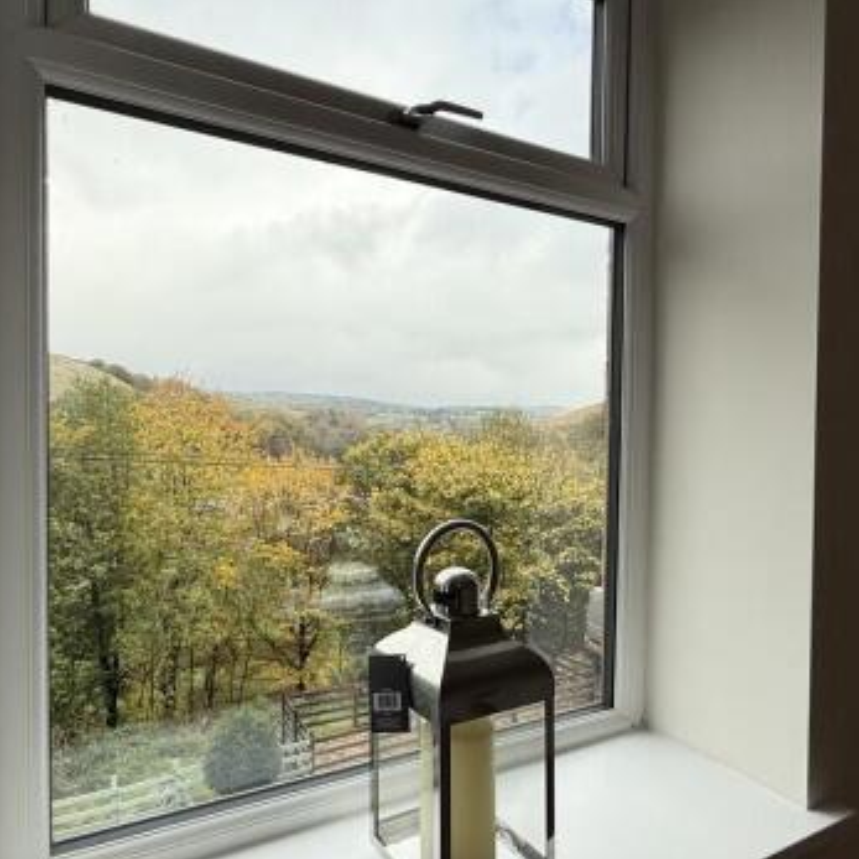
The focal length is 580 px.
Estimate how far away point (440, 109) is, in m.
0.935
